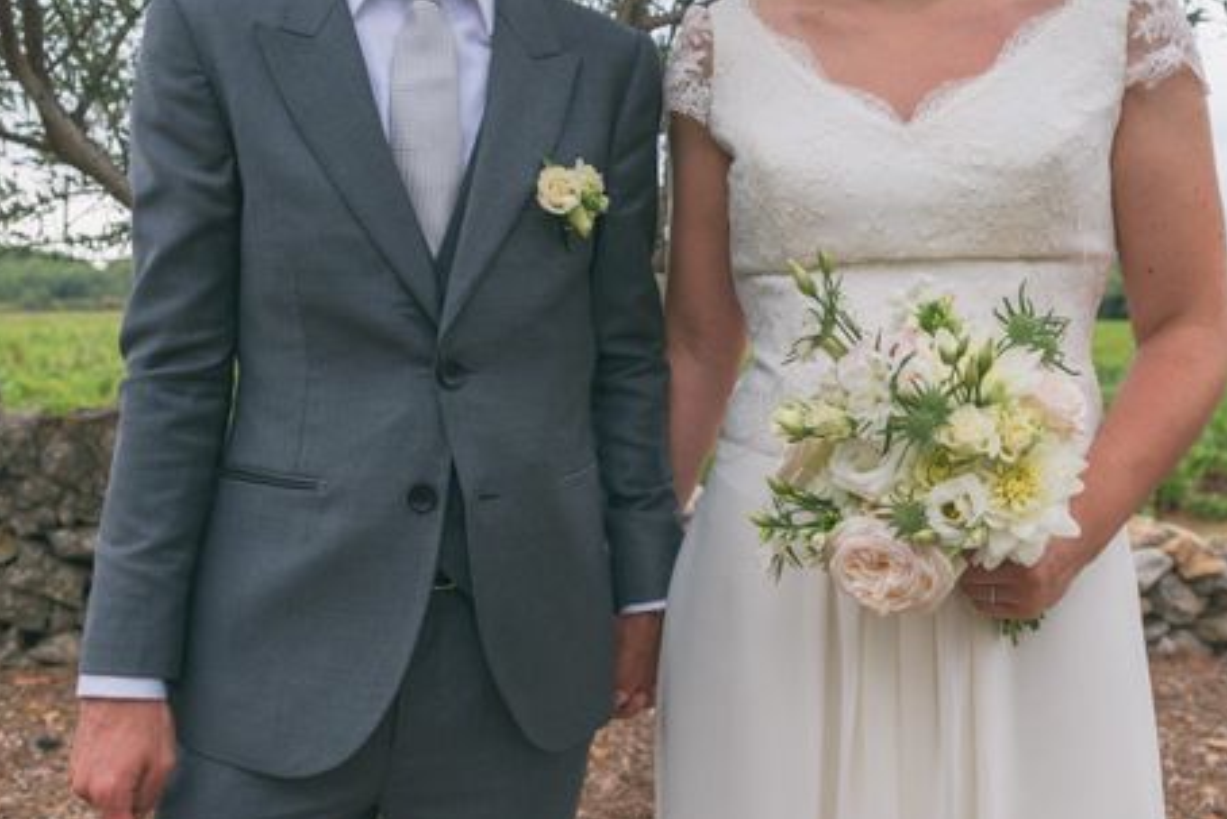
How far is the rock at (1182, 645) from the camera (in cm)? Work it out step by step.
Edge pixels: (1152, 650), (1207, 647)
True span: about 26.6 cm
Apparent span = sqrt((1207 - 1152)^2 + (650 - 647)^2) = 55 px
Focal length: about 1360 px
Distance from the camera = focal length * true span / apparent span = 1360 * 26.6 / 55 = 657.7 cm
